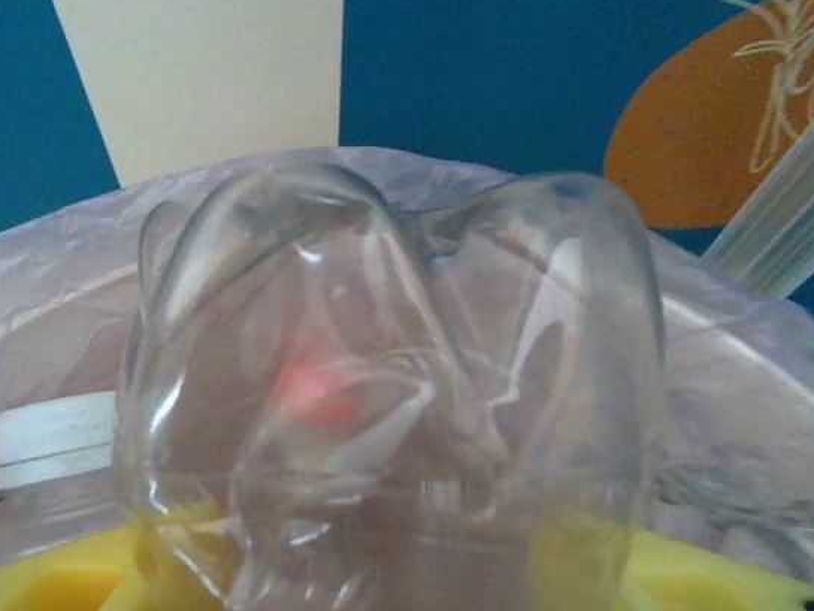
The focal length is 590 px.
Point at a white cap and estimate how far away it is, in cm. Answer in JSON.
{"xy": [45, 441], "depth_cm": 13.3}
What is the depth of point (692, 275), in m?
0.15
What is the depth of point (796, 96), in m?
0.30
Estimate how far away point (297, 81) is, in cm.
28.0
